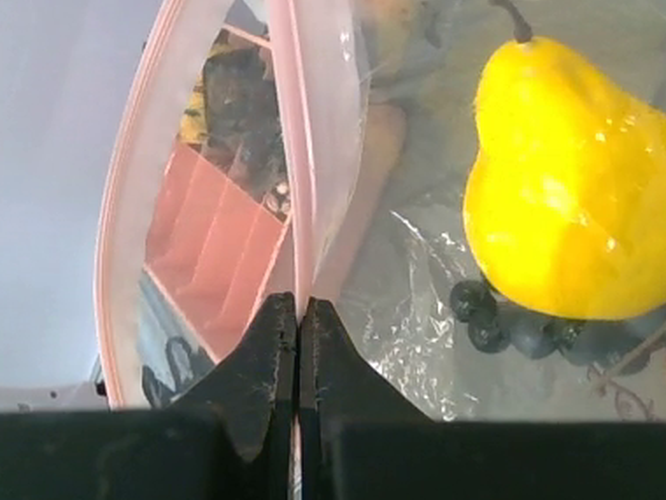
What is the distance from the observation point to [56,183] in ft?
2.426

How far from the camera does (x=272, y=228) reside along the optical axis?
52.6 cm

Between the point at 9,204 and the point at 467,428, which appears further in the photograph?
the point at 9,204

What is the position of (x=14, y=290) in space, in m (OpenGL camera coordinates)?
(-0.369, -0.047, -0.784)

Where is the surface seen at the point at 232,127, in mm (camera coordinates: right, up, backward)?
(-83, 101, -562)

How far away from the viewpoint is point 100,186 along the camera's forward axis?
30.24 inches

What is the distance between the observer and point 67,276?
31.90 inches

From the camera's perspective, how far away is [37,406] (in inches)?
19.03

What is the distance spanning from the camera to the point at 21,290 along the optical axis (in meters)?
0.789

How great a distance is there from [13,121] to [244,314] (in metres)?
0.338

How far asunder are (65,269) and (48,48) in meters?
0.266

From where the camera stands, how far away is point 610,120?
7.56 inches

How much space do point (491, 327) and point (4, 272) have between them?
666 mm

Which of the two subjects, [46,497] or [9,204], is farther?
[9,204]

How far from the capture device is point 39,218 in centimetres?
75.2

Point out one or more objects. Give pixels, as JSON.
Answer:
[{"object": "zipper", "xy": [293, 78]}]

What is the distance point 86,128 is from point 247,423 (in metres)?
0.709
